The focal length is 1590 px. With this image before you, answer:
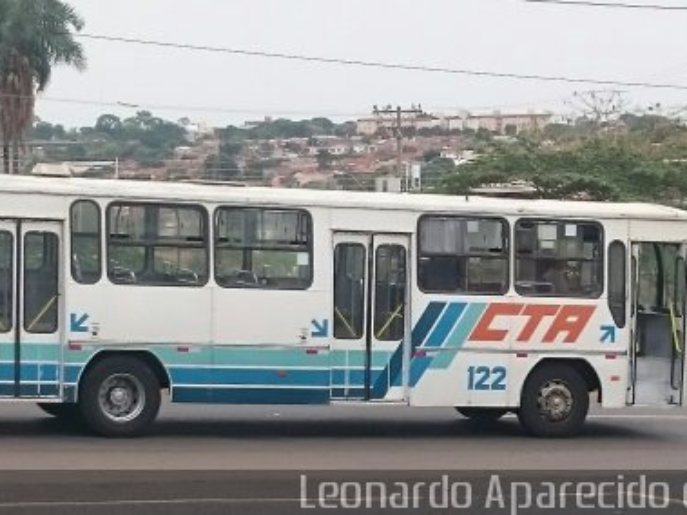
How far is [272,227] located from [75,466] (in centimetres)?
387

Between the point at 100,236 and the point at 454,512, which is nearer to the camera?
the point at 454,512

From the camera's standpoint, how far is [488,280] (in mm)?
17450

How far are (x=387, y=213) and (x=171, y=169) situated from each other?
134ft

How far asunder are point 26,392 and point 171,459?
6.16ft

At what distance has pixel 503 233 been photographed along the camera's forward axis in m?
17.5

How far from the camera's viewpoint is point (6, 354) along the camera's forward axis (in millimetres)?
15373

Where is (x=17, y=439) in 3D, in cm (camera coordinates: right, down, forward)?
(-322, 180, 1555)

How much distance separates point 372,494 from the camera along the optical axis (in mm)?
12864

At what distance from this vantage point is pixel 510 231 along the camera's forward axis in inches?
691

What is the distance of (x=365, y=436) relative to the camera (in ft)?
57.4

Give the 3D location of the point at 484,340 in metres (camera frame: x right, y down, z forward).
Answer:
(1.53, 0.89, 17.35)

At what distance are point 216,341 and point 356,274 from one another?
173cm

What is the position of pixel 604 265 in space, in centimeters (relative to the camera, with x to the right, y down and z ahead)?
(292, 9, 1805)

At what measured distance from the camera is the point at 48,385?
15513 millimetres

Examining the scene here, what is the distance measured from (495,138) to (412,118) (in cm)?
2475

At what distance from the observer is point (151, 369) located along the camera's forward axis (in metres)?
16.1

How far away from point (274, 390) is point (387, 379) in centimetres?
125

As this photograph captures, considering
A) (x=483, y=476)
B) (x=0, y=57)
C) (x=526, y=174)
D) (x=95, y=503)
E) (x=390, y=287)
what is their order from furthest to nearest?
(x=0, y=57)
(x=526, y=174)
(x=390, y=287)
(x=483, y=476)
(x=95, y=503)

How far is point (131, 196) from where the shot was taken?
15.9 metres

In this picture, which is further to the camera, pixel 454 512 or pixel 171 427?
pixel 171 427

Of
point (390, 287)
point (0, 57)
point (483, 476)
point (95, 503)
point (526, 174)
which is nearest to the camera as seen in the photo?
point (95, 503)
